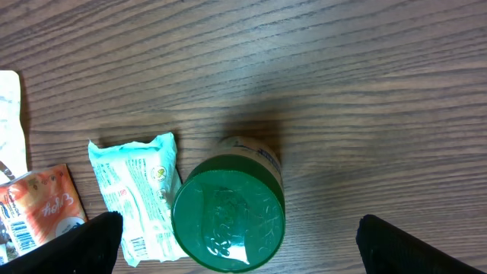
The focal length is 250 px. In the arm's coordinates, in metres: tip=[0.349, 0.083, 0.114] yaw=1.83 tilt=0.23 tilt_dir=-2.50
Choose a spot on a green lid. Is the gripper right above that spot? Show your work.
Green lid: at (229, 221)
Spot straight below the gripper: (247, 188)
Error right in the image ≈ -0.009 m
Error up in the image ≈ -0.019 m
Image right, in the arm's axes = (cos(yaw), sin(yaw)) = (cos(1.83), sin(1.83)) = (-0.256, 0.967)
Image up, in the arm's axes = (-sin(yaw), cos(yaw)) = (-0.967, -0.256)
Move = error right · image right + error up · image up = -0.009 · (-0.256, 0.967) + (-0.019) · (-0.967, -0.256) = (0.021, -0.004) m
New position = tip + move = (0.349, 0.083) + (0.021, -0.004) = (0.370, 0.079) m
Distance to move = √(0.021² + (-0.004)²) = 0.021 m
Lined up (within 0.02 m)? 0.021 ≥ 0.02, so no
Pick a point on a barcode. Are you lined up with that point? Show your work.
Barcode: at (138, 242)
Spot straight below the gripper: (247, 188)
Error right in the image ≈ -0.105 m
Error up in the image ≈ -0.090 m
Image right, in the arm's axes = (cos(yaw), sin(yaw)) = (cos(1.83), sin(1.83)) = (-0.256, 0.967)
Image up, in the arm's axes = (-sin(yaw), cos(yaw)) = (-0.967, -0.256)
Move = error right · image right + error up · image up = -0.105 · (-0.256, 0.967) + (-0.090) · (-0.967, -0.256) = (0.114, -0.078) m
New position = tip + move = (0.349, 0.083) + (0.114, -0.078) = (0.463, 0.005) m
Distance to move = √(0.114² + (-0.078)²) = 0.138 m
Lined up (within 0.02 m)? 0.138 ≥ 0.02, so no
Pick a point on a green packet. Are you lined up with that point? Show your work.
Green packet: at (134, 166)
Spot straight below the gripper: (247, 188)
Error right in the image ≈ -0.096 m
Error up in the image ≈ -0.013 m (measured parallel to the ground, though from here the point appears above the landing spot)
Image right, in the arm's axes = (cos(yaw), sin(yaw)) = (cos(1.83), sin(1.83)) = (-0.256, 0.967)
Image up, in the arm's axes = (-sin(yaw), cos(yaw)) = (-0.967, -0.256)
Move = error right · image right + error up · image up = -0.096 · (-0.256, 0.967) + (-0.013) · (-0.967, -0.256) = (0.037, -0.090) m
New position = tip + move = (0.349, 0.083) + (0.037, -0.090) = (0.386, -0.007) m
Distance to move = √(0.037² + (-0.090)²) = 0.097 m
Lined up (within 0.02 m)? 0.097 ≥ 0.02, so no
